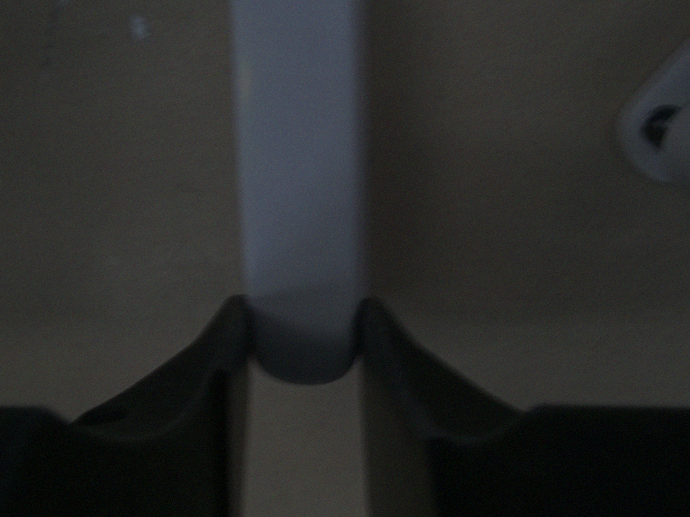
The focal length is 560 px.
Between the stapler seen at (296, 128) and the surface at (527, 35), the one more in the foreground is the stapler seen at (296, 128).
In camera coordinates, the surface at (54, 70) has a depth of 15.9 cm.
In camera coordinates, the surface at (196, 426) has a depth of 6.9 cm.
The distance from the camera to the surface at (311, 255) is 12.9 cm.
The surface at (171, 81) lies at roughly 15.7 cm from the camera.
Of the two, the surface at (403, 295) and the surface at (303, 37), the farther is the surface at (403, 295).
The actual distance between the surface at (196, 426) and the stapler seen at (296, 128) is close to 7.1 cm.
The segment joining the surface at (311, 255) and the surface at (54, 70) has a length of 9.9 cm.
